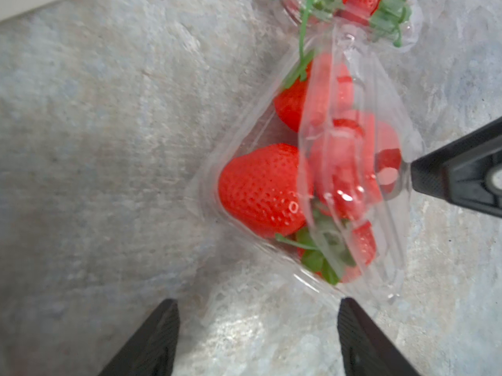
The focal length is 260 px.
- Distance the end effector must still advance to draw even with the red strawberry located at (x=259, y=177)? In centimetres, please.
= 2.9
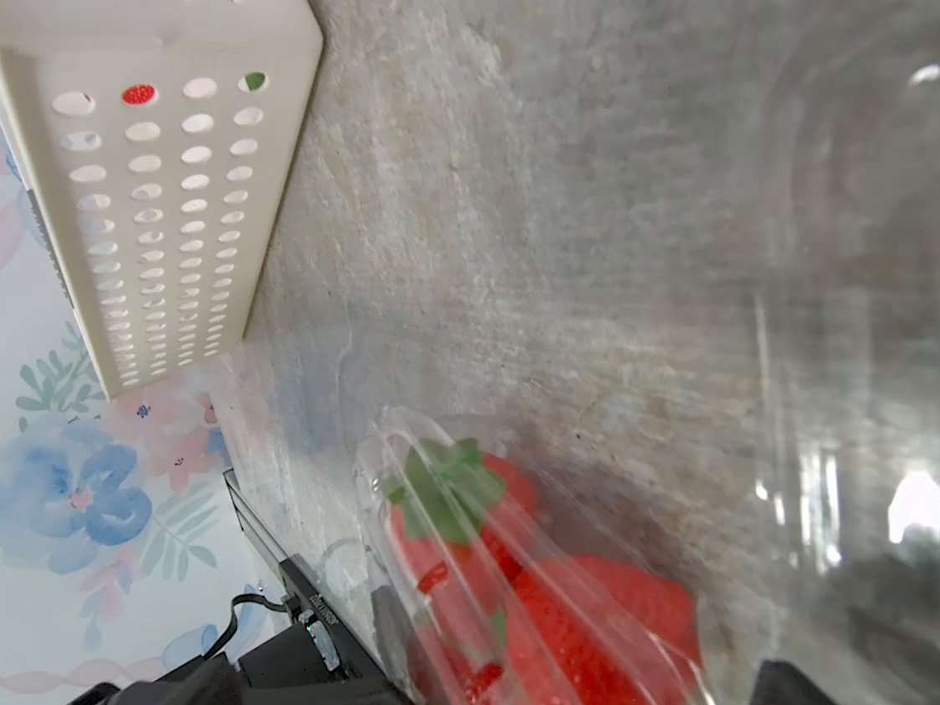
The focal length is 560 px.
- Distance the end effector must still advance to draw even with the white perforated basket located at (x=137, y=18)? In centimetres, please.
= 9.9
